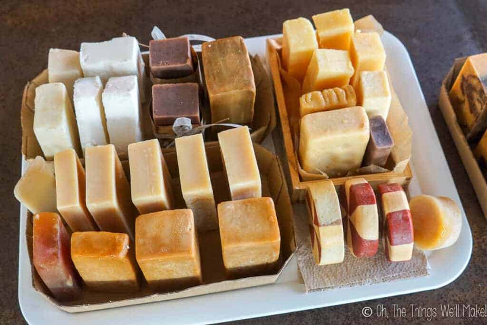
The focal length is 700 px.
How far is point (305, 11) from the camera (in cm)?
78.2
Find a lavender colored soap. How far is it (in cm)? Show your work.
Position in the image: (378, 142)
Opposite edges: (376, 164), (380, 116)
Span in pixels = sqrt((380 - 376)^2 + (164 - 116)^2) = 48 px
Physical span ≈ 4.0 cm
Depth = focal length * physical span / span in pixels = 700 * 4.0 / 48 = 58.3 cm
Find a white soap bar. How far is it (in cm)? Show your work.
Position in the image: (122, 112)
Opposite edges: (120, 76), (125, 153)
Span in pixels = sqrt((125 - 120)^2 + (153 - 76)^2) = 77 px
Physical span ≈ 6.5 cm
Depth = focal length * physical span / span in pixels = 700 * 6.5 / 77 = 59.1 cm
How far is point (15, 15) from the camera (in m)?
0.786
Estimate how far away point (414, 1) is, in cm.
78.3
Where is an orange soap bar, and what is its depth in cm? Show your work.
Position in the image: (53, 256)
Opposite edges: (42, 213), (66, 299)
Span in pixels = sqrt((66 - 42)^2 + (299 - 213)^2) = 89 px
Physical span ≈ 6.8 cm
Depth = focal length * physical span / span in pixels = 700 * 6.8 / 89 = 53.5 cm
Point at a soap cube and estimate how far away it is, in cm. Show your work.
Position in the image: (196, 182)
Opposite edges: (186, 137), (207, 230)
Span in pixels = sqrt((207 - 186)^2 + (230 - 137)^2) = 95 px
Physical span ≈ 7.6 cm
Depth = focal length * physical span / span in pixels = 700 * 7.6 / 95 = 56.0 cm
